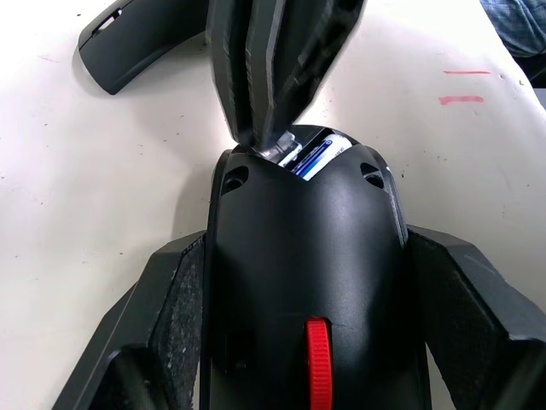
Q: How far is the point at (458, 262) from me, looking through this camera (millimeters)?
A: 66 mm
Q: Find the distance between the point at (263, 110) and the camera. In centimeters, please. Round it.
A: 9 cm
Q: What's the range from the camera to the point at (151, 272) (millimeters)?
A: 67 mm
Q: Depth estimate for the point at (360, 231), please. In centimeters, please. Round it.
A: 9 cm
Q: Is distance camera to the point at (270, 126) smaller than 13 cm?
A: yes
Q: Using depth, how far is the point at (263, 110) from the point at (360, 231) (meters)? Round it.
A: 0.04 m
